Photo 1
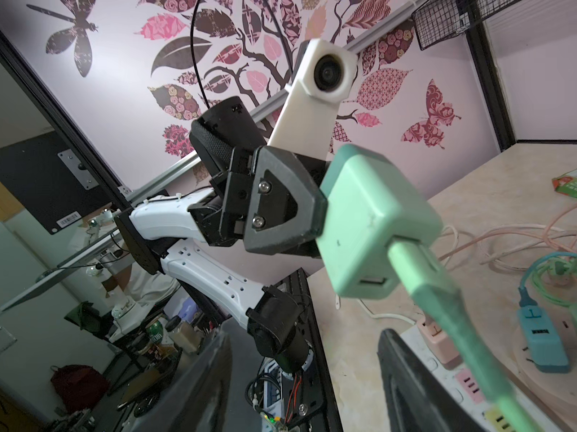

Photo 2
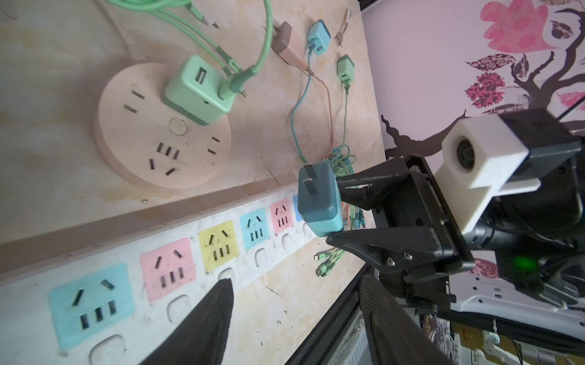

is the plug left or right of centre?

Left.

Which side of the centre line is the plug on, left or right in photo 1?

Right.

